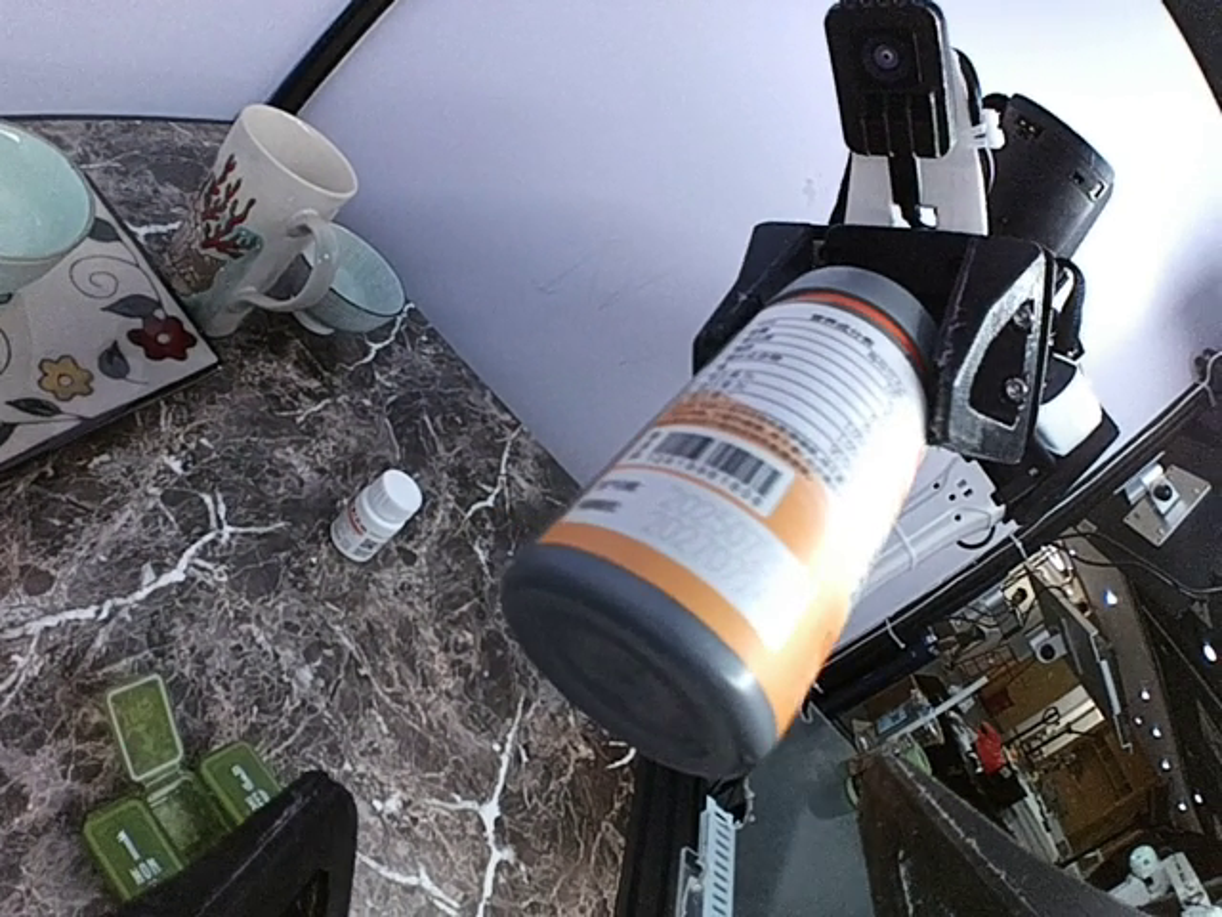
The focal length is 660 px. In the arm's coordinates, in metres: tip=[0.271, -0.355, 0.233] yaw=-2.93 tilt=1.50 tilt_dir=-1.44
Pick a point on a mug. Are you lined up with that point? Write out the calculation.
Mug: pixel (277, 186)
Where the gripper would land if lowered vertically: (610, 809)
Error right in the picture ≈ -0.178 m
Error up in the picture ≈ 0.302 m
Picture right, in the arm's axes = (cos(yaw), sin(yaw)) = (cos(-2.93), sin(-2.93)) = (-0.978, -0.210)
Picture up, in the arm's axes = (-sin(yaw), cos(yaw)) = (0.210, -0.978)
Move = error right × picture right + error up × picture up = -0.178 × (-0.978, -0.210) + 0.302 × (0.210, -0.978) = (0.238, -0.258) m
Goal = tip + move = (0.271, -0.355) + (0.238, -0.258) = (0.509, -0.613) m
Length of the move = √(0.238² + (-0.258)²) = 0.351 m
Lined up (within 0.02 m)? 0.351 ≥ 0.02, so no
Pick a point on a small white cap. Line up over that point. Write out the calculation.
Small white cap: pixel (396, 497)
Where the gripper would land if lowered vertically: (610, 809)
Error right in the picture ≈ -0.005 m
Error up in the picture ≈ 0.252 m
Picture right, in the arm's axes = (cos(yaw), sin(yaw)) = (cos(-2.93), sin(-2.93)) = (-0.978, -0.210)
Picture up, in the arm's axes = (-sin(yaw), cos(yaw)) = (0.210, -0.978)
Move = error right × picture right + error up × picture up = -0.005 × (-0.978, -0.210) + 0.252 × (0.210, -0.978) = (0.058, -0.245) m
Goal = tip + move = (0.271, -0.355) + (0.058, -0.245) = (0.329, -0.600) m
Length of the move = √(0.058² + (-0.245)²) = 0.252 m
Lined up before moving (within 0.02 m)? 0.252 ≥ 0.02, so no
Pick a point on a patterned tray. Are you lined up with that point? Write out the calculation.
Patterned tray: pixel (100, 339)
Where the gripper would land if lowered vertically: (610, 809)
Error right in the picture ≈ -0.204 m
Error up in the picture ≈ 0.239 m
Picture right, in the arm's axes = (cos(yaw), sin(yaw)) = (cos(-2.93), sin(-2.93)) = (-0.978, -0.210)
Picture up, in the arm's axes = (-sin(yaw), cos(yaw)) = (0.210, -0.978)
Move = error right × picture right + error up × picture up = -0.204 × (-0.978, -0.210) + 0.239 × (0.210, -0.978) = (0.250, -0.191) m
Goal = tip + move = (0.271, -0.355) + (0.250, -0.191) = (0.521, -0.546) m
Length of the move = √(0.250² + (-0.191)²) = 0.315 m
Lined up (within 0.02 m)? 0.315 ≥ 0.02, so no
